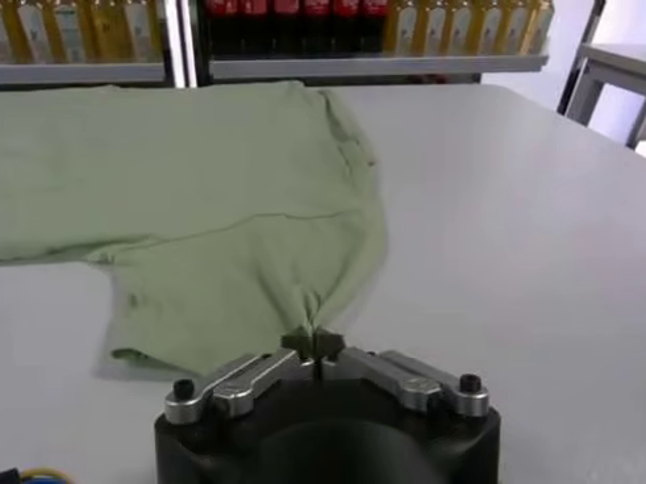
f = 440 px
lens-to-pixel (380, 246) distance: 12.1 inches
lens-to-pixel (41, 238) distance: 11.1 inches
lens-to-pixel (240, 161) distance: 15.7 inches
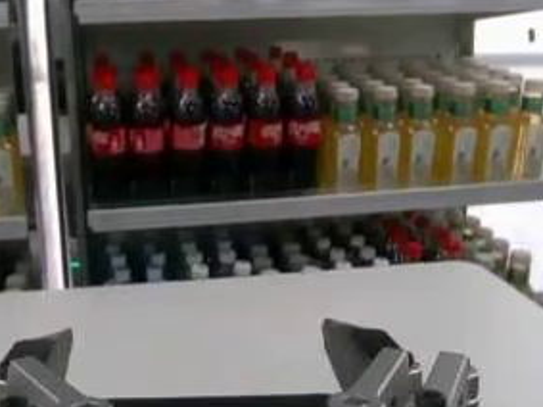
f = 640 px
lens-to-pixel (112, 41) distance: 53.0 inches
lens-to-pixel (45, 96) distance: 36.0 inches
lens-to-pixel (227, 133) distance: 44.0 inches
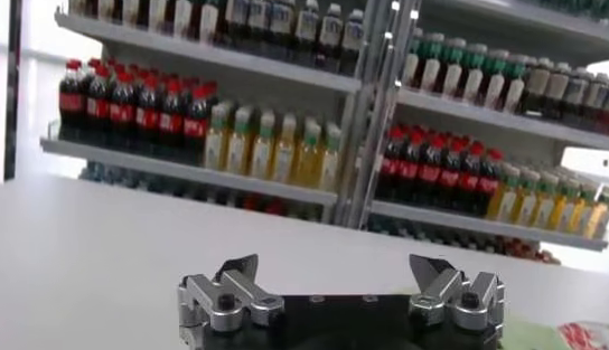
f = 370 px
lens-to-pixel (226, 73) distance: 55.0 inches
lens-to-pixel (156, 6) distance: 41.6 inches
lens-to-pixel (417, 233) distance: 53.3 inches
